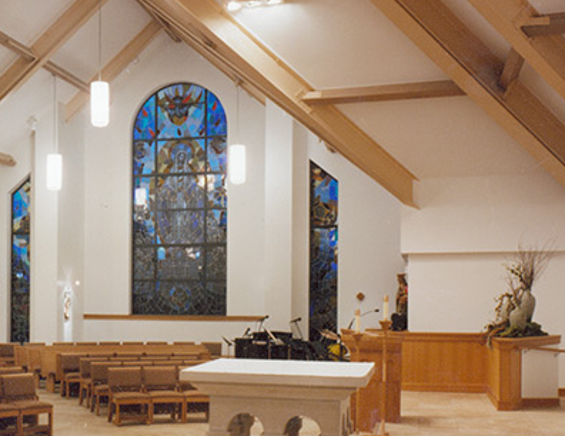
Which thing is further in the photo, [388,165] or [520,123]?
[388,165]

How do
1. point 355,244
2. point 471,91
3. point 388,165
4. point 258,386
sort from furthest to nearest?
point 355,244, point 388,165, point 471,91, point 258,386

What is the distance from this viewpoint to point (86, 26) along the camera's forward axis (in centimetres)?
1438

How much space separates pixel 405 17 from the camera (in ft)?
25.8

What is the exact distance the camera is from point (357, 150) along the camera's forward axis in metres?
10.9

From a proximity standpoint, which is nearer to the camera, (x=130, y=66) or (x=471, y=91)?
(x=471, y=91)

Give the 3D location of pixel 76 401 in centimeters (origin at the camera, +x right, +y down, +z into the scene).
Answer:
(-271, 240, 1134)

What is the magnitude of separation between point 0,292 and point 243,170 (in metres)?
6.15

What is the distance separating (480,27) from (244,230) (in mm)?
8641

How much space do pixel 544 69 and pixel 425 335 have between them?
439 centimetres

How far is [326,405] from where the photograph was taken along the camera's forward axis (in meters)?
5.21

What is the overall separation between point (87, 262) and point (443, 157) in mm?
8234

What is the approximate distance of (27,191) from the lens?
16.9 m

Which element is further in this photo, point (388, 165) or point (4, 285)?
point (4, 285)

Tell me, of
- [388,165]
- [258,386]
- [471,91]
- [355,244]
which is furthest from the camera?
[355,244]

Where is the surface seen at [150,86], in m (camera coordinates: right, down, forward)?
(-2.59, -2.59, 16.77)

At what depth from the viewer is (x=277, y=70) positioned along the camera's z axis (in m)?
9.78

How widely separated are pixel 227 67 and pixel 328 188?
2.82m

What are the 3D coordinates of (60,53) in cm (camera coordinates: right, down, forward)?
(-386, -288, 1468)

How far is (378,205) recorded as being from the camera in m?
15.2

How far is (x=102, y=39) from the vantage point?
15.0 m

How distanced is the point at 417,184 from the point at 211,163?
6.04 metres

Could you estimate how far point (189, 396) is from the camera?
9.18 meters
